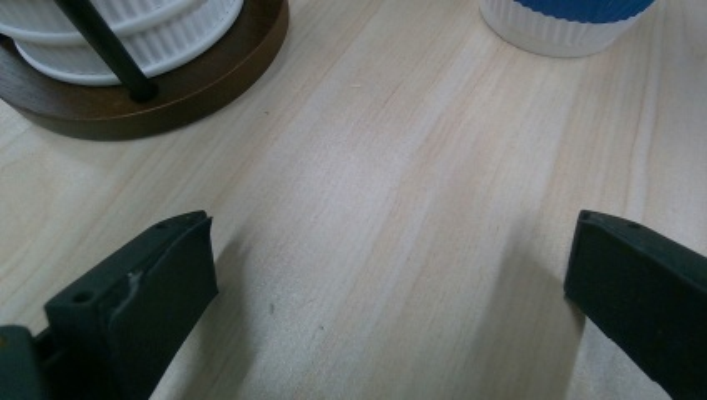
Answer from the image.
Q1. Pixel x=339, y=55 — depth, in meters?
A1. 0.138m

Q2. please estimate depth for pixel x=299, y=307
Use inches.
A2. 3.8in

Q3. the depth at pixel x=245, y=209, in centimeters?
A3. 10.8cm

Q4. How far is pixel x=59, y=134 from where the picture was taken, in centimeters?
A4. 11.9cm

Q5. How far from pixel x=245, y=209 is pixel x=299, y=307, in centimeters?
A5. 3.4cm

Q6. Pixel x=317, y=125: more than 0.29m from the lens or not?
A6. nope

